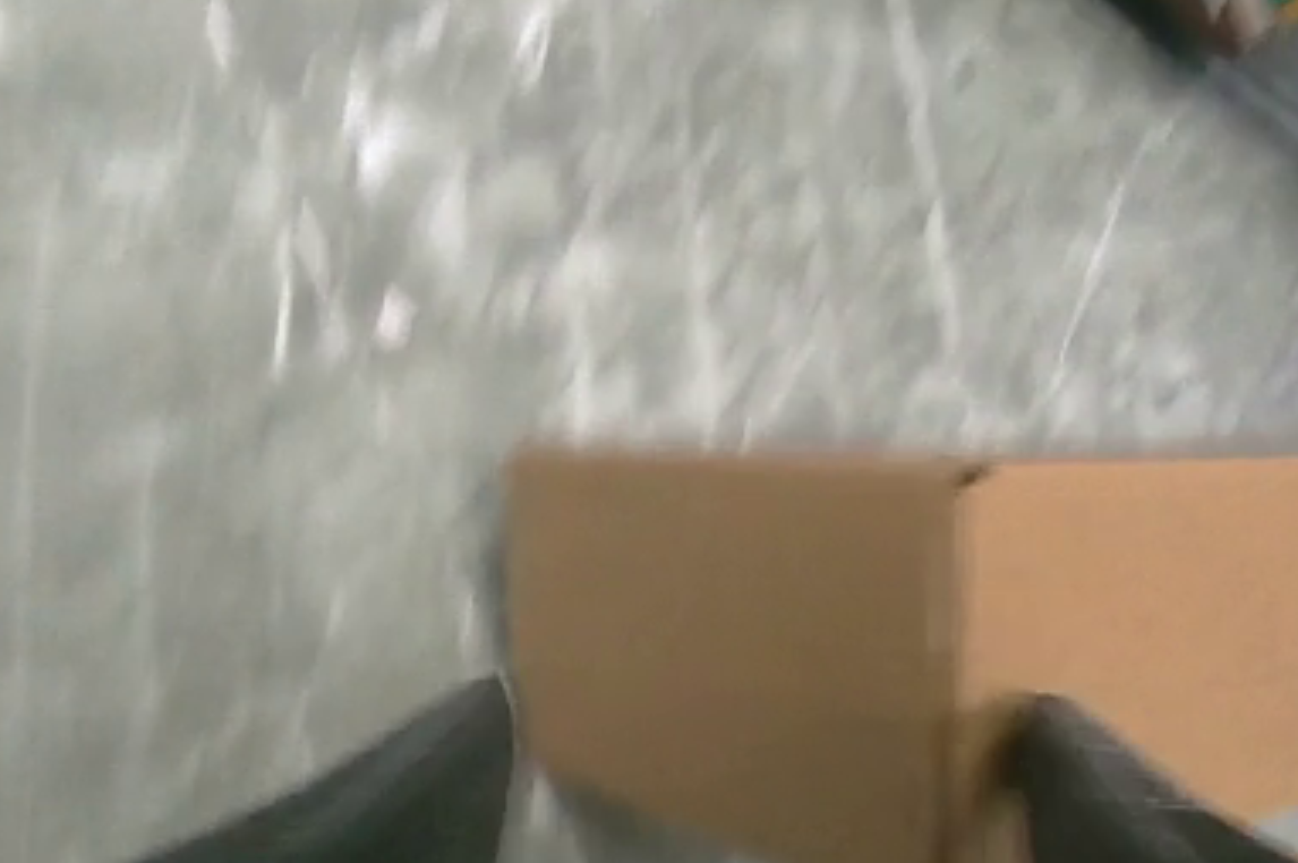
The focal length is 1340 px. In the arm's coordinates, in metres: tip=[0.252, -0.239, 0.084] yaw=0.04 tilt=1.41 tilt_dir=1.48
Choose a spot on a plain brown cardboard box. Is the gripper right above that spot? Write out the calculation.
Plain brown cardboard box: pixel (786, 654)
Where the gripper would land: (468, 853)
Error right in the picture ~ 0.005 m
Error up in the picture ~ 0.010 m
Picture right, in the arm's axes = (cos(yaw), sin(yaw)) = (cos(0.04), sin(0.04)) = (0.999, 0.040)
Picture up, in the arm's axes = (-sin(yaw), cos(yaw)) = (-0.040, 0.999)
Move = error right * picture right + error up * picture up = 0.005 * (0.999, 0.040) + 0.010 * (-0.040, 0.999) = (0.005, 0.010) m
Goal = tip + move = (0.252, -0.239) + (0.005, 0.010) = (0.257, -0.229) m
Distance to move = sqrt(0.005**2 + 0.010**2) = 0.011 m
Lined up (within 0.02 m)? 0.011 < 0.02, so yes
